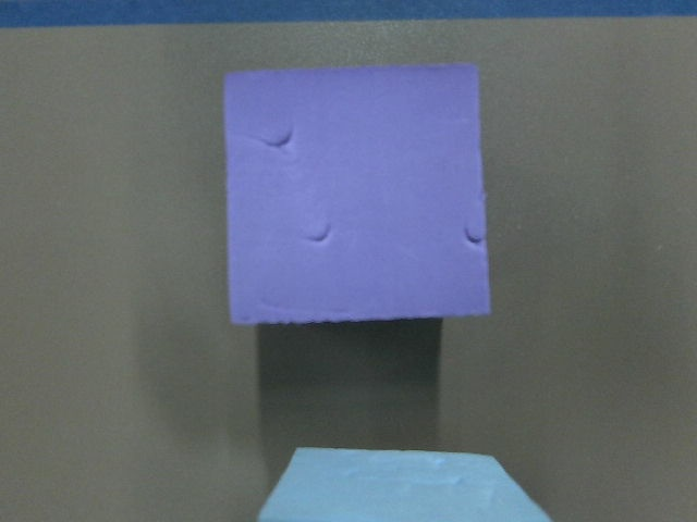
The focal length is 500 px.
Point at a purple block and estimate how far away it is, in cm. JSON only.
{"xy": [357, 194], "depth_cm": 11.8}
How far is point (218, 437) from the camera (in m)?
0.178
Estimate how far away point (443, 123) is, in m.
0.119
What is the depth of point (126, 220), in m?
0.179
